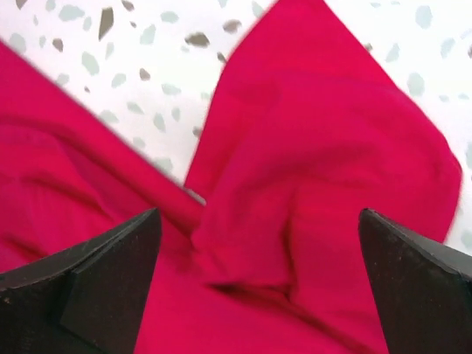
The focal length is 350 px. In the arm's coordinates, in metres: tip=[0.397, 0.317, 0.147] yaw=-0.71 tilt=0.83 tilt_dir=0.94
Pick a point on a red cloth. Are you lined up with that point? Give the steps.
Red cloth: at (58, 180)
Spot straight below the gripper: (275, 191)
Gap right in the picture ≈ -0.181 m
Gap up in the picture ≈ 0.009 m
Picture right, in the arm's axes = (cos(yaw), sin(yaw)) = (cos(-0.71), sin(-0.71)) = (0.758, -0.652)
Picture up, in the arm's axes = (-sin(yaw), cos(yaw)) = (0.652, 0.758)
Move = gap right × picture right + gap up × picture up = -0.181 × (0.758, -0.652) + 0.009 × (0.652, 0.758) = (-0.131, 0.125) m
New position = tip + move = (0.397, 0.317) + (-0.131, 0.125) = (0.266, 0.442) m
Distance to move = √((-0.131)² + 0.125²) = 0.181 m
Lined up (within 0.02 m)? 0.181 ≥ 0.02, so no
